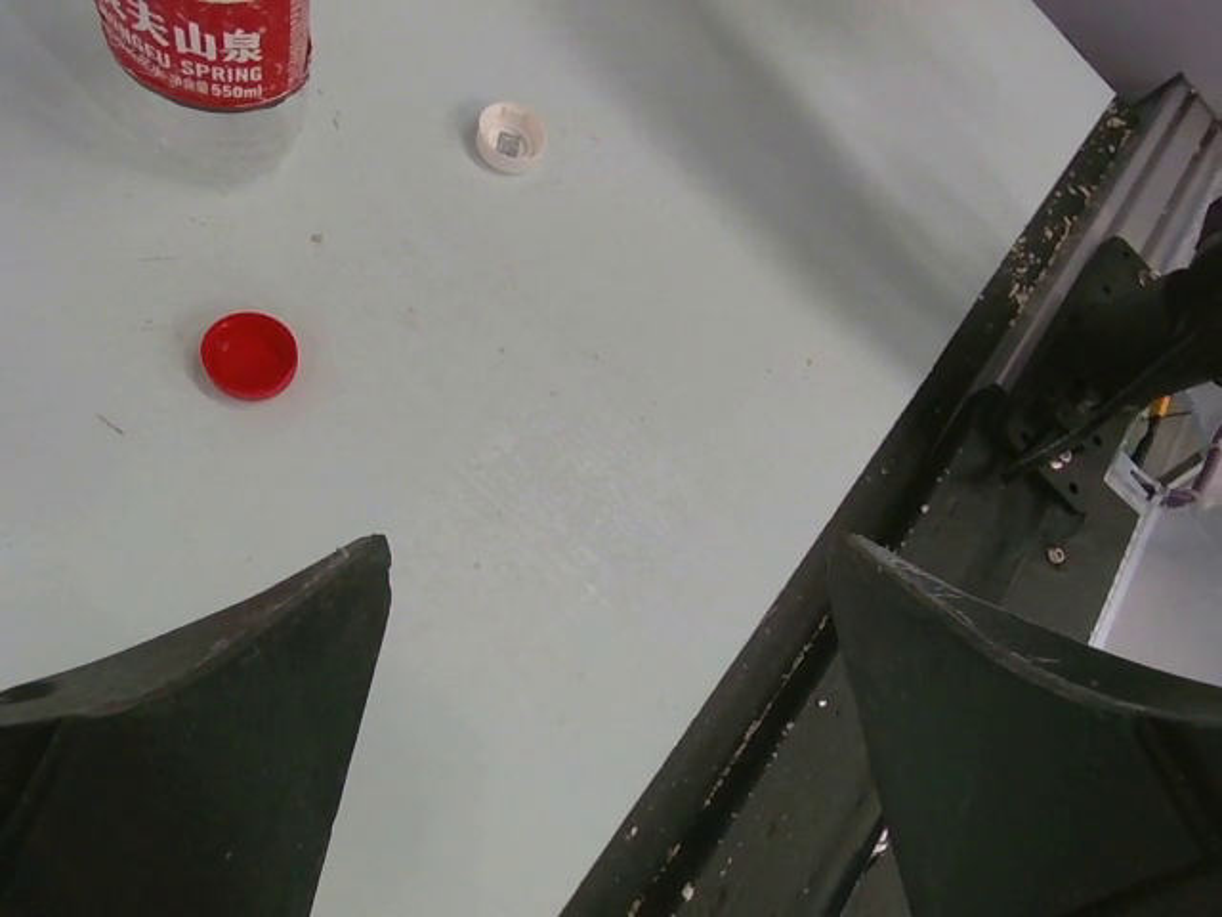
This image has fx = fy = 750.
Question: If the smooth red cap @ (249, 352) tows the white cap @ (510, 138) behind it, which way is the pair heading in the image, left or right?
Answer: left

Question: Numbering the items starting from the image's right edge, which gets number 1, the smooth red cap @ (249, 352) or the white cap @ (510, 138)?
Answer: the white cap

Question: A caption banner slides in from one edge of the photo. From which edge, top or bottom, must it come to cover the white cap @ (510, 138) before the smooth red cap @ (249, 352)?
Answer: top

